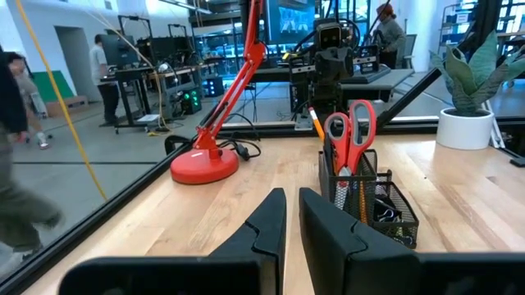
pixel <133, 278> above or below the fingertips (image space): below
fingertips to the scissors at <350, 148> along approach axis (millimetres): 232
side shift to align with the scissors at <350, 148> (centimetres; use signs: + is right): +10.2
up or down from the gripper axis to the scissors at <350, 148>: down
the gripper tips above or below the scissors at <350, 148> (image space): below
